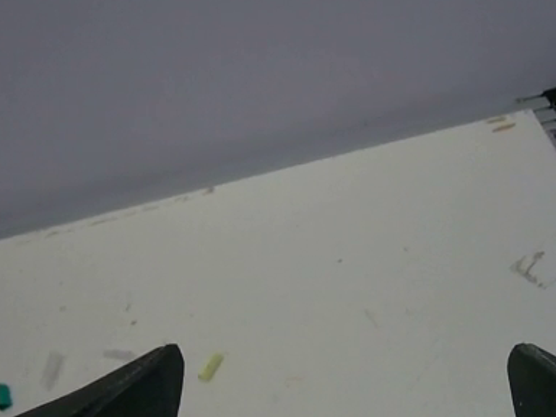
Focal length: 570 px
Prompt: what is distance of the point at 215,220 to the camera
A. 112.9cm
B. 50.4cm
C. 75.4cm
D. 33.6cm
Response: C

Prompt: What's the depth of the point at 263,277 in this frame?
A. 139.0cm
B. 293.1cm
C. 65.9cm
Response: C

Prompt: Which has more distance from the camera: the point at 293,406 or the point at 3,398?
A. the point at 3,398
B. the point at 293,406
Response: A

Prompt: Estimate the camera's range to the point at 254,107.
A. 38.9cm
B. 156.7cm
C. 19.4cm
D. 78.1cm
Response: D

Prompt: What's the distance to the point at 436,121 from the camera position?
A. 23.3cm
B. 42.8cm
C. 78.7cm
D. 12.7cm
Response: C

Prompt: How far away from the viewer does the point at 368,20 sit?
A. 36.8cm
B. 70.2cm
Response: B

